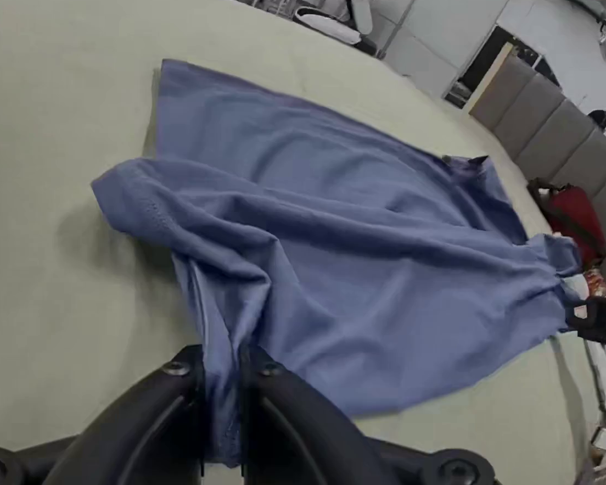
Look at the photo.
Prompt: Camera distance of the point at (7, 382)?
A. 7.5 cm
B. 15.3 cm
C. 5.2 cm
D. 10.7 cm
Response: A.

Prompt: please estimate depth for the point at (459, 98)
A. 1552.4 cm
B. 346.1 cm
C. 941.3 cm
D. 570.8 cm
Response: B.

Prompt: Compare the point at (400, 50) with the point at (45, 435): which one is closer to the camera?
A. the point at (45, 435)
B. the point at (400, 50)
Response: A.

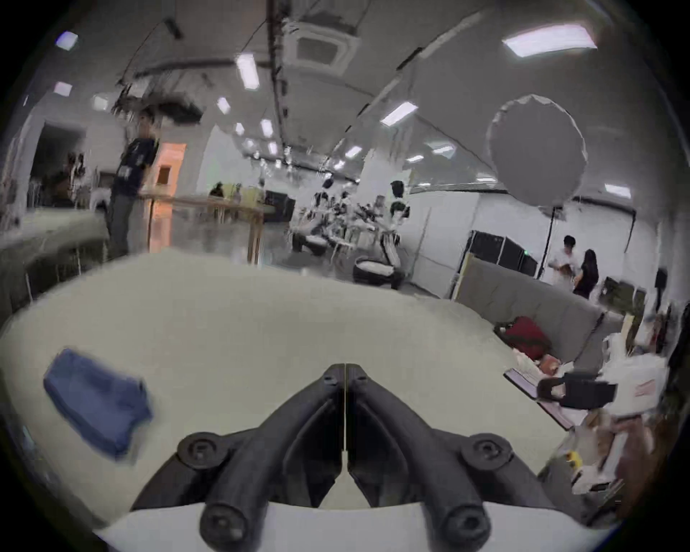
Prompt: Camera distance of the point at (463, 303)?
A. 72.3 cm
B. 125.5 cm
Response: B.

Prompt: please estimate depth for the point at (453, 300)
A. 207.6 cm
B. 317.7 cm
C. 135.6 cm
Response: C.

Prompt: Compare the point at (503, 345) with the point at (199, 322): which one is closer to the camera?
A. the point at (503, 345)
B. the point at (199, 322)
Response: B.

